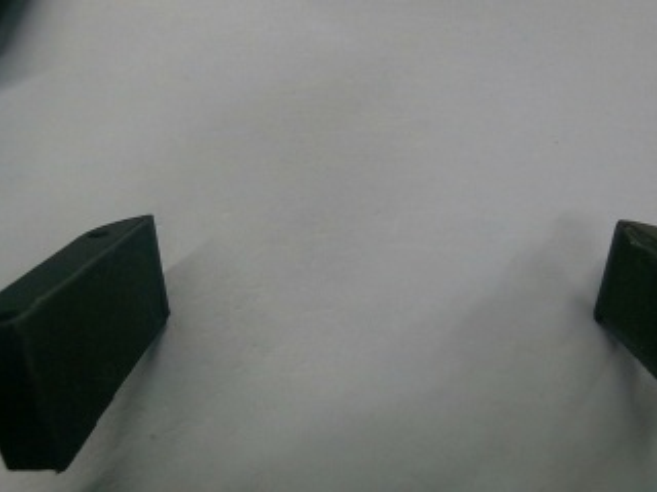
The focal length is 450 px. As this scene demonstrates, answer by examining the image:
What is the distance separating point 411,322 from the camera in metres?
0.096

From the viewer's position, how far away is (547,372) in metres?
0.091

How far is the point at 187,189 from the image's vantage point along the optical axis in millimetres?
111

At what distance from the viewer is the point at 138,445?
88 mm

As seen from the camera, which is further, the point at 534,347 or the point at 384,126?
the point at 384,126

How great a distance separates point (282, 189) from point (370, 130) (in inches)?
1.13

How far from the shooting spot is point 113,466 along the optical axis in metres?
0.087

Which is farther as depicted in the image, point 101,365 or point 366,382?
point 366,382

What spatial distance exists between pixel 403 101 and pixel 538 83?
3.9cm

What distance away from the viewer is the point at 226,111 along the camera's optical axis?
4.73 inches

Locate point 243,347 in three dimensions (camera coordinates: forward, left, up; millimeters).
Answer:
(95, 18, -21)

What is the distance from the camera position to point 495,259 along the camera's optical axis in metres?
0.101

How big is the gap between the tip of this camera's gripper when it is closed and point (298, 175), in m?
0.031

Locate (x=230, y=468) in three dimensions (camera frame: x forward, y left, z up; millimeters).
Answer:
(86, 19, -43)

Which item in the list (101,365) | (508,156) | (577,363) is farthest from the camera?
(508,156)

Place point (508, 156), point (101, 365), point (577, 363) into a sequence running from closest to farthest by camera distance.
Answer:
point (101, 365)
point (577, 363)
point (508, 156)

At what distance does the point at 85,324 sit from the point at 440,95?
10.1 cm

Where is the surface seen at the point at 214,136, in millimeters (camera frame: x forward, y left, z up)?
(117, 29, 28)

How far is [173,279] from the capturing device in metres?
0.102

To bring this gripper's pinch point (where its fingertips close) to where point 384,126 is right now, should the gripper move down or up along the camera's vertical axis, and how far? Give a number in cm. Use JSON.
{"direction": "up", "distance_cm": 3.4}

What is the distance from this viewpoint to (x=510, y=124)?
11.7 centimetres

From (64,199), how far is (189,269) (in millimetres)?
37

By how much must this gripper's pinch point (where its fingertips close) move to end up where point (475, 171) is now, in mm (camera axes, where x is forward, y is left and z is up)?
(0, -21, 21)

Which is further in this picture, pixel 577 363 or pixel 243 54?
pixel 243 54

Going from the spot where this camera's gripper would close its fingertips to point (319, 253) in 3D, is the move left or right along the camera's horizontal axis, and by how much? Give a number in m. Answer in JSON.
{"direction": "left", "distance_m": 0.018}

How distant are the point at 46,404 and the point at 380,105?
0.098 meters

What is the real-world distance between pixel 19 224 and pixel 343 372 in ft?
0.275
